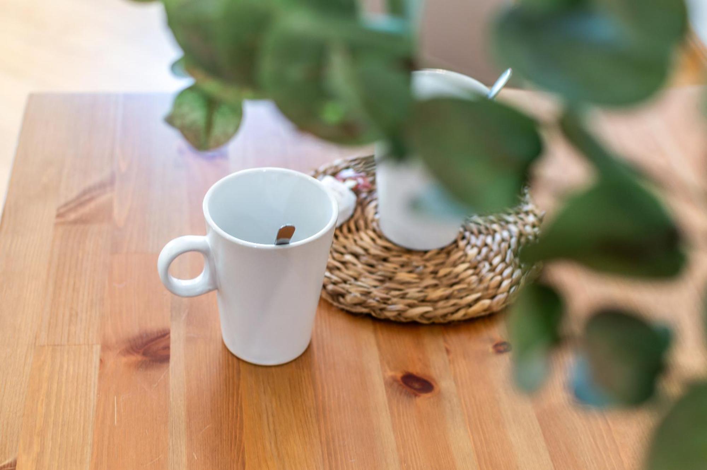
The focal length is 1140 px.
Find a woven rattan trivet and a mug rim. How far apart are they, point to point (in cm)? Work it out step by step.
Woven rattan trivet: pixel (423, 273), depth ≈ 87.5 cm
Mug rim: pixel (270, 171), depth ≈ 80.0 cm
Gap across the image ≈ 13.4 cm
Depth gap = 87.5 - 80.0 = 7.5 cm
Distance = √(gap across the image² + depth gap²) = √(13.4² + 7.5²) = 15.4 cm
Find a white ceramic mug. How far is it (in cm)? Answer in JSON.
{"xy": [260, 264], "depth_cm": 74.4}
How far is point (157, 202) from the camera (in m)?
0.94
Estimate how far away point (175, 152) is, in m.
0.99
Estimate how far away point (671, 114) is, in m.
1.11
